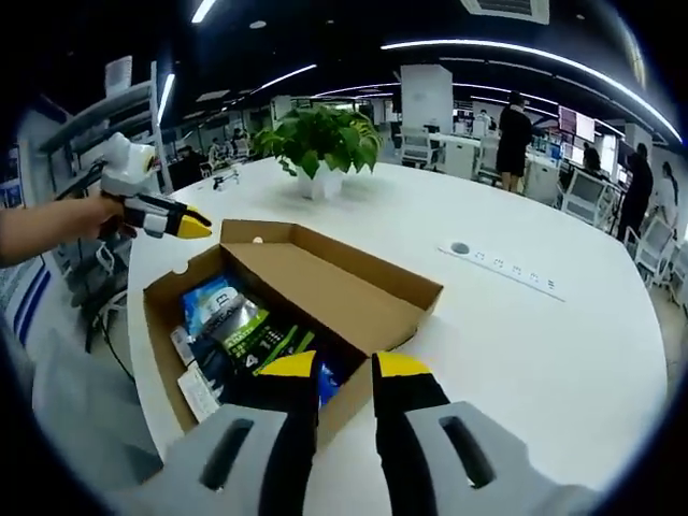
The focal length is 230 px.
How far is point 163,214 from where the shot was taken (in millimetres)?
214

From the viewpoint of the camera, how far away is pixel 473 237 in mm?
455

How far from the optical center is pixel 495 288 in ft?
1.038

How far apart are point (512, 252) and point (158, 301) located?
662 millimetres

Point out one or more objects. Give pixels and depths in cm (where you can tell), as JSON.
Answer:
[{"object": "potted plant", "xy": [321, 144], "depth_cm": 56.1}, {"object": "white table", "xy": [560, 323]}, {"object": "blue-and-green printed packet", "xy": [242, 328], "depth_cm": 23.7}, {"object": "lid", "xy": [344, 288], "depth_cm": 28.9}]

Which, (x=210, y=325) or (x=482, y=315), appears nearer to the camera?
(x=210, y=325)

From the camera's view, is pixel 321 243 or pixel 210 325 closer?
pixel 210 325

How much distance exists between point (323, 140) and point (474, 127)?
5270 mm

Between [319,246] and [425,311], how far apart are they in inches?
8.22

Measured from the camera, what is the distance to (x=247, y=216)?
63.1 cm

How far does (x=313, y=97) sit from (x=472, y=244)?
682.4 cm

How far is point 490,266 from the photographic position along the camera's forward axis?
0.365 metres

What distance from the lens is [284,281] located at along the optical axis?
0.255 m

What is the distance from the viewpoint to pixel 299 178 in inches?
27.27

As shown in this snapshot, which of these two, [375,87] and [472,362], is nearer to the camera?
[472,362]

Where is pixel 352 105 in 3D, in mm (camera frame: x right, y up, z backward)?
(198, 4056, -5248)

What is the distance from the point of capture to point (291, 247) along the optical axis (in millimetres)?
410

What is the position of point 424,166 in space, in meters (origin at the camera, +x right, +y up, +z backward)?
(1.178, 1.311, -3.050)
